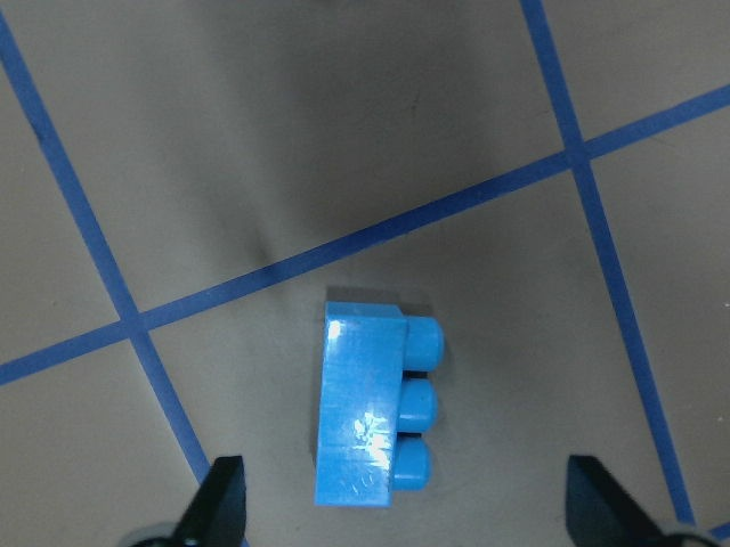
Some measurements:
**Find the distance between the spot at (373, 24) and the camera.**
~9.8 inches

**How much distance lies between the spot at (373, 24) and the spot at (538, 448), point to point?**
~9.2 inches

**Work out which of the spot at (538, 448) and the spot at (149, 37) is closer to the camera.**
the spot at (149, 37)

**I want to know how far the spot at (553, 124) is from the spot at (178, 293).**
~8.0 inches

